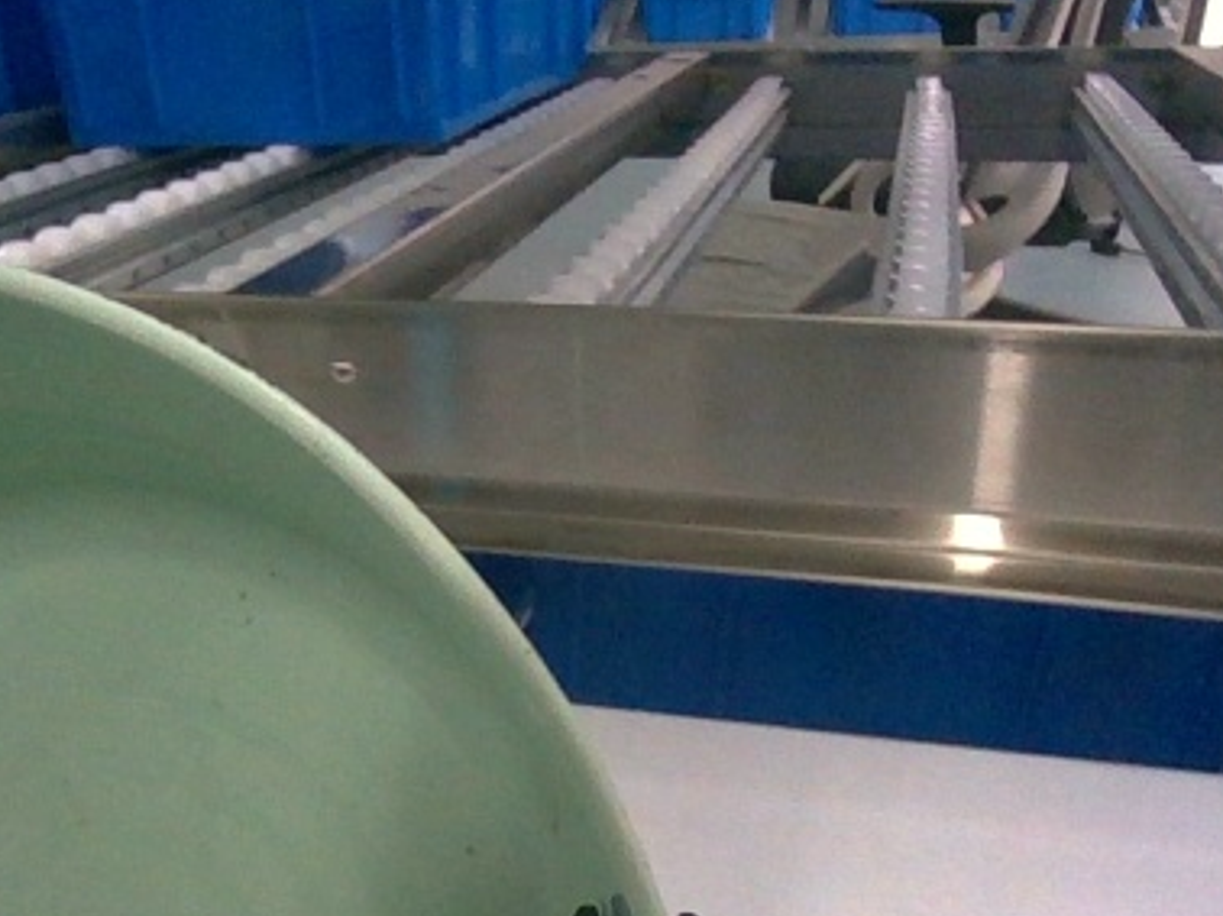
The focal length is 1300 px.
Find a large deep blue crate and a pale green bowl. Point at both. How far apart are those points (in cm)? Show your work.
Large deep blue crate: at (370, 11), depth ≈ 89.8 cm
Pale green bowl: at (37, 836), depth ≈ 12.5 cm
Gap in the image plane ≈ 46.9 cm
Depth gap = 89.8 − 12.5 = 77.3 cm
Total distance = √(gap in the image plane² + depth gap²) = √(46.9² + 77.3²) = 90.4 cm
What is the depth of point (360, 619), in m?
0.10
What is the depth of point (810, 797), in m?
0.52
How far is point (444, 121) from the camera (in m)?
0.94
